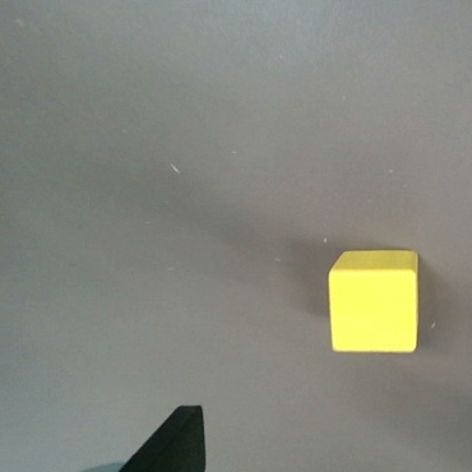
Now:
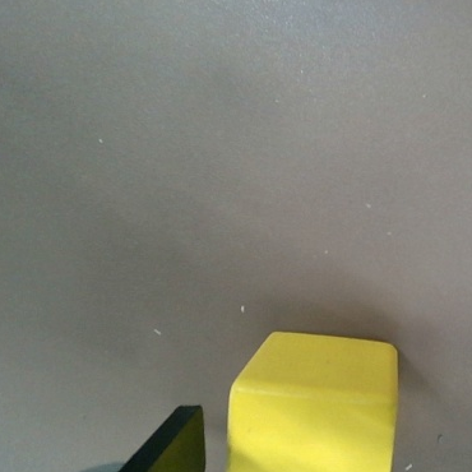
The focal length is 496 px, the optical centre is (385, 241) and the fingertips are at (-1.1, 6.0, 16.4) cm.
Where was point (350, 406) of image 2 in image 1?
[391, 276]
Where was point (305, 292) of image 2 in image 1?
[360, 226]
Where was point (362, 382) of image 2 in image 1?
[396, 265]
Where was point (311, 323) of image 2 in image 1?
[366, 243]
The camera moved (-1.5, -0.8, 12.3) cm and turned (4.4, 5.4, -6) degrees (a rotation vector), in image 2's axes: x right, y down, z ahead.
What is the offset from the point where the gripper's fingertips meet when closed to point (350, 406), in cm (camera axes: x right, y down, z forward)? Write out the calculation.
Same point in image 1: (391, 276)
Lens distortion: small
Without the rotation = (391, 276) rotated by (-4.4, -5.4, 6) degrees = (338, 313)
Disparity in y = 313 - 406 = -93 px
Pixels from centre = 313 - 241 = 72 px
Depth = (focal length * move down - pixels from centre * move ahead) / disparity = (496 * (-0.8) - 72 * 12.3) / (-93) = (-396.8 - 885.6) / (-93) = -1282.4 / (-93) = 13.8 cm
Right of the camera = (x - centre x) * depth / focal length = (350 - 385) * 13.8 / 496 = -1.0 cm
Down from the camera = (y - centre y) * depth / focal length = (406 - 241) * 13.8 / 496 = 4.6 cm
Offset = (right, down, depth) - fingertips = (-1.0, 4.6, 13.8) - (-1.1, 6.0, 16.4) = (0.1, -1.4, -2.6) cm
Between the fingers? maybe
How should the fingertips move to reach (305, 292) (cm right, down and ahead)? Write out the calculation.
Same point in image 1: (360, 226)
Lens distortion: small
Without the rotation = (360, 226) rotated by (-4.4, -5.4, 6) degrees = (313, 259)
Disparity in y = 259 - 292 = -33 px
Pixels from centre = 259 - 241 = 18 px
Depth = (focal length * move down - pixels from centre * move ahead) / disparity = (496 * (-0.8) - 18 * 12.3) / (-33) = (-396.8 - 221.4) / (-33) = -618.2 / (-33) = 18.7 cm
Right of the camera = (x - centre x) * depth / focal length = (305 - 385) * 18.7 / 496 = -3.0 cm
Down from the camera = (y - centre y) * depth / focal length = (292 - 241) * 18.7 / 496 = 1.9 cm
Offset = (right, down, depth) - fingertips = (-3.0, 1.9, 18.7) - (-1.1, 6.0, 16.4) = (-1.9, -4.1, 2.3) cm
Between the fingers? no
